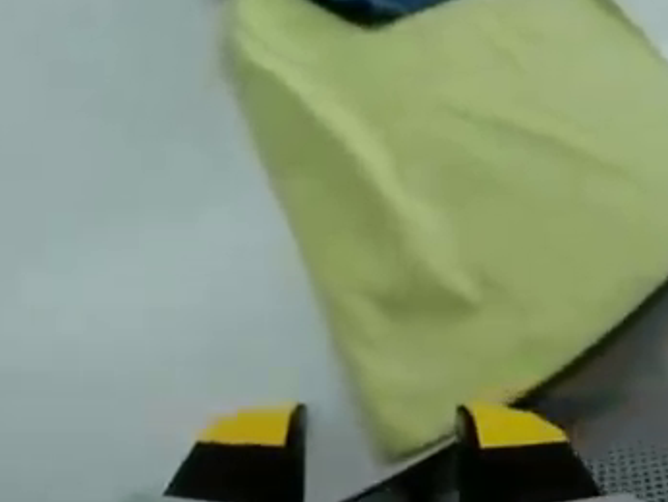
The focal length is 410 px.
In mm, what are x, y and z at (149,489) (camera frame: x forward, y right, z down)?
(108, -62, 78)

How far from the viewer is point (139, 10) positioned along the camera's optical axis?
0.590ft

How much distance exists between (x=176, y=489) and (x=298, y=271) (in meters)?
0.086

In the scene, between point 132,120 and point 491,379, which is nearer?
point 491,379

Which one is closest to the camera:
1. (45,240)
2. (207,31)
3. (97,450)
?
(97,450)

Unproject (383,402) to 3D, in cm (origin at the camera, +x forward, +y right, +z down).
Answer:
(12.7, 1.5, 5.0)

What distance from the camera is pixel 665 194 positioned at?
0.185 m

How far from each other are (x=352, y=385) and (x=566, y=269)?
0.104m

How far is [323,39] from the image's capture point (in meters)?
0.178

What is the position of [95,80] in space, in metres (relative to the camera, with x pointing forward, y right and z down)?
(0.160, -0.117, -0.079)

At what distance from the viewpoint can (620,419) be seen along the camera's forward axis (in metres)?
0.140

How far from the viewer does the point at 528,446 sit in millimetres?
79

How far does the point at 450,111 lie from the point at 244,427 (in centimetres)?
15.4

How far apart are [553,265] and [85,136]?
208 millimetres

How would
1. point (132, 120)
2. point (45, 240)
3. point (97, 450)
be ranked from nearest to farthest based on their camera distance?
point (97, 450) < point (45, 240) < point (132, 120)

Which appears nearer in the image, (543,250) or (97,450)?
(97,450)

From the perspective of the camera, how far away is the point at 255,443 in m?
0.089

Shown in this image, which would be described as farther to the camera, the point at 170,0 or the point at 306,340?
the point at 170,0

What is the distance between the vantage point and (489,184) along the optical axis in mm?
164

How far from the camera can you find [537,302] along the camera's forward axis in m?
0.148

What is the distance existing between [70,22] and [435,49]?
0.688ft

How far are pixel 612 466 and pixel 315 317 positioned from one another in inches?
5.77

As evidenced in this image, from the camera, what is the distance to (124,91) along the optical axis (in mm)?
159
